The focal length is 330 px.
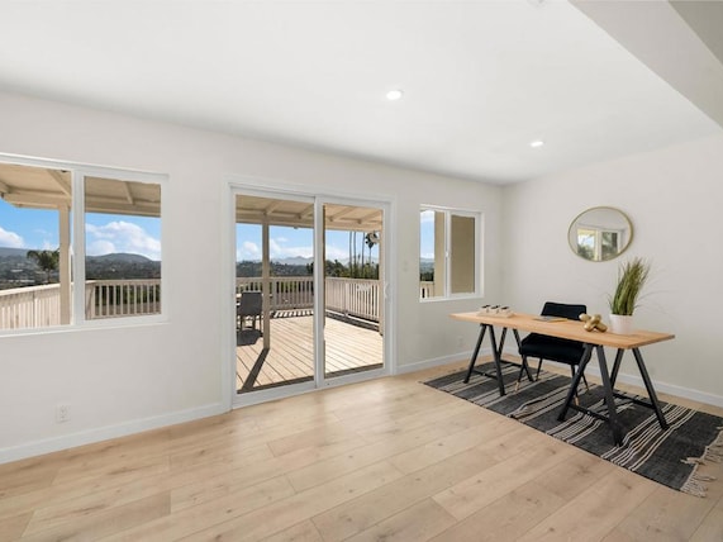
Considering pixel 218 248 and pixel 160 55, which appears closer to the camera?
pixel 160 55

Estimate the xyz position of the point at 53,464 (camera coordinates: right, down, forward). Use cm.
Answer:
(-199, 125, 203)

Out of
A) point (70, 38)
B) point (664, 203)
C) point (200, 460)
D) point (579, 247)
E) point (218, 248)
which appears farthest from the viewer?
point (579, 247)

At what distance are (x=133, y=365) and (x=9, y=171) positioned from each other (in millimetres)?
1587

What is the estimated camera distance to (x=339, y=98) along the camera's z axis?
226cm

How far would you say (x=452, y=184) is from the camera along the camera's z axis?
173 inches

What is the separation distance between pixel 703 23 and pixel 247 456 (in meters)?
3.08

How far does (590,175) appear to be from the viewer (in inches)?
155

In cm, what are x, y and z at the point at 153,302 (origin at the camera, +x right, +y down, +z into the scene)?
(-169, 25, 260)

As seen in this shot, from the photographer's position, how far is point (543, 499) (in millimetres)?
1853

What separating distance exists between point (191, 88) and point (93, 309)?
5.77 feet

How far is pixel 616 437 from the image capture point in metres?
2.43

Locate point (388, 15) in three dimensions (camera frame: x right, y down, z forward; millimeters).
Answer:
(116, -1163, 1517)

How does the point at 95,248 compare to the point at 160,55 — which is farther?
the point at 95,248

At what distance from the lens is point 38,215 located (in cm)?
223

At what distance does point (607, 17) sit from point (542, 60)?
78cm

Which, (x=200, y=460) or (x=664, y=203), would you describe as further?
(x=664, y=203)

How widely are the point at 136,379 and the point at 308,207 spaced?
210cm

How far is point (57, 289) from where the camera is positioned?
7.44 feet

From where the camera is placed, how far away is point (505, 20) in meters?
1.56

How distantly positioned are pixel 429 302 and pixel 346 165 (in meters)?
1.95

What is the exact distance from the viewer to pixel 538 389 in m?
3.47

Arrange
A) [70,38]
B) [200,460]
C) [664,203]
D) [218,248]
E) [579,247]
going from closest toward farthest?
[70,38] → [200,460] → [218,248] → [664,203] → [579,247]
